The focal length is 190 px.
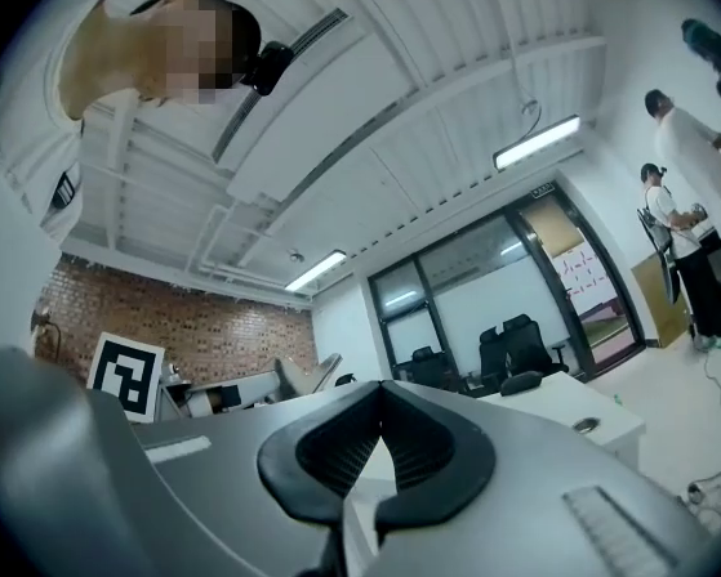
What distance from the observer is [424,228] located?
9.003 feet

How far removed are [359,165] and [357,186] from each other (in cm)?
28.2

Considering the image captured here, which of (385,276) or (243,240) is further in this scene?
(385,276)

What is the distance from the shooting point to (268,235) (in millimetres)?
2239

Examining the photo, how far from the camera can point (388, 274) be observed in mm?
3482

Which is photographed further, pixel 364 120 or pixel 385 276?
pixel 385 276

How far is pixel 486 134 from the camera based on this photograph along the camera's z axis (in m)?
1.588

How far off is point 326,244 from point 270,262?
1000mm

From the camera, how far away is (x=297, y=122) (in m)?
1.127

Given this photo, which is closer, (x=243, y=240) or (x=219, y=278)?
(x=243, y=240)

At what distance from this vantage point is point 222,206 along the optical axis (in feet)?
5.222

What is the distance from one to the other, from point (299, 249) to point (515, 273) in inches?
125.94

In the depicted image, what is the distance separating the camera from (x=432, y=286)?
9.595ft

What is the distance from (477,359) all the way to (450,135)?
9.169 ft

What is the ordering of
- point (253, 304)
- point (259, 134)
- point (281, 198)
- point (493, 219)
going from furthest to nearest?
point (253, 304), point (493, 219), point (281, 198), point (259, 134)

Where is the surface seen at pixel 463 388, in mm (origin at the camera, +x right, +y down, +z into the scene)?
(1361, 1360, 2238)

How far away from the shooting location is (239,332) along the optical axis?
2.756m

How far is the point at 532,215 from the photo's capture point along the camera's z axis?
2.126 m

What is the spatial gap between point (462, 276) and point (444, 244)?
0.635 meters

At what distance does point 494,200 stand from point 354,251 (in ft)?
7.843

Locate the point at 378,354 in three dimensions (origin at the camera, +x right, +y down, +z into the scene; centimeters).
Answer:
(26.7, 102.3, 289.8)

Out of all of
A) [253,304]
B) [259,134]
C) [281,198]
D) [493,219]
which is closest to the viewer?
[259,134]

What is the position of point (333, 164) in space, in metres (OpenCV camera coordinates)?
(-0.269, -1.146, 1.622)
